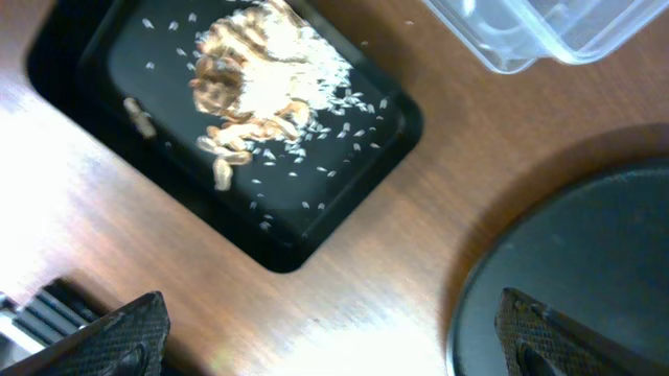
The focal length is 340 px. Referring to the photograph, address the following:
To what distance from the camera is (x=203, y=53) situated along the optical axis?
0.284 metres

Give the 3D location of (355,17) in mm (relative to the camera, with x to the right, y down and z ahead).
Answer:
(16, -142, 281)

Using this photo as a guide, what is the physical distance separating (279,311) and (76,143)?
0.255 m

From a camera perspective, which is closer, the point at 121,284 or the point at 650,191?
the point at 650,191

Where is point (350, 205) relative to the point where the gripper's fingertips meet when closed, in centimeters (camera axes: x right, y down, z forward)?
(1.4, -1.8, 21.3)

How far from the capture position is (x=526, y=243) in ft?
1.070

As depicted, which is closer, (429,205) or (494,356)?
(429,205)

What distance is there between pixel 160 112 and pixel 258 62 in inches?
4.00

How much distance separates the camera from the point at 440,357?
368 millimetres

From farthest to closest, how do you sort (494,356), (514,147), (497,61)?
(494,356)
(514,147)
(497,61)

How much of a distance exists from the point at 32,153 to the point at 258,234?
227 millimetres

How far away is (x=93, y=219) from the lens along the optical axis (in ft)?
1.095

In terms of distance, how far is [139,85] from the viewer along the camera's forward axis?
0.295 metres

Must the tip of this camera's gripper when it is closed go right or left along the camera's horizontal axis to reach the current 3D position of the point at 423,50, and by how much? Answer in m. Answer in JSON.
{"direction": "right", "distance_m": 0.075}

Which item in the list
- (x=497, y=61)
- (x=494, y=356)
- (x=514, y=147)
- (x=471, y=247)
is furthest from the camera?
(x=494, y=356)

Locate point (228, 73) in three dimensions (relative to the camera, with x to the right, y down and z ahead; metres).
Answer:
(-0.091, -0.096, 0.284)

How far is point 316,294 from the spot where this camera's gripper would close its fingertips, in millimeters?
266

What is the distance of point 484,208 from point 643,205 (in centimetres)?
14.8

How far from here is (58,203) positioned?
1.083ft

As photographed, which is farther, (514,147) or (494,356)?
(494,356)

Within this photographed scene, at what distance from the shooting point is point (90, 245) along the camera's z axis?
0.342 m

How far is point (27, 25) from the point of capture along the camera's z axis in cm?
28.8

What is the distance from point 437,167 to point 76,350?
292 mm

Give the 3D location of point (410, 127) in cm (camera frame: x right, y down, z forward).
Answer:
(6.3, -5.2, 29.1)

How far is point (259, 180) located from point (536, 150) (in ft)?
0.836

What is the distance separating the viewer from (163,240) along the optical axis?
33.8 cm

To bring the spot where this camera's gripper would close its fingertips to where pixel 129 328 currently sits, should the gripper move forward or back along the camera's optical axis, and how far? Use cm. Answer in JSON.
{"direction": "back", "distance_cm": 1.8}
